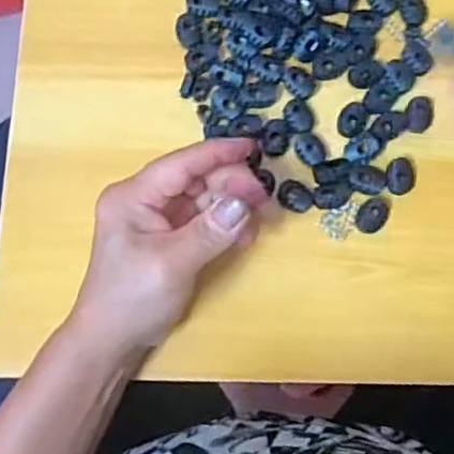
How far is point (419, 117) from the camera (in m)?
0.41
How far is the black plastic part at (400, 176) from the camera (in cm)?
40.2
